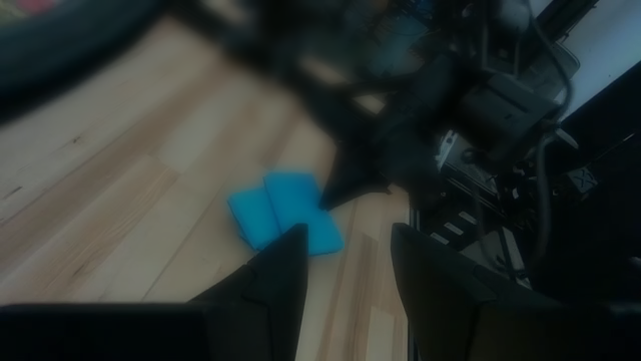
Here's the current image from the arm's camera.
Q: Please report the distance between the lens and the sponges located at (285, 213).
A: ~34 cm.
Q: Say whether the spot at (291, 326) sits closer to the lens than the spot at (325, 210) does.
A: Yes.
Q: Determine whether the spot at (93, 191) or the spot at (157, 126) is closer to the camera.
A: The spot at (93, 191).
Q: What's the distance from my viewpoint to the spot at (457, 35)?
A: ~29 cm.
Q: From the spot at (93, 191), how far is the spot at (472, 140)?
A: ~36 cm.
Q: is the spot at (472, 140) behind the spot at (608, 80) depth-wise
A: No.
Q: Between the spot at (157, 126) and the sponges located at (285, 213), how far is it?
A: ~20 cm.
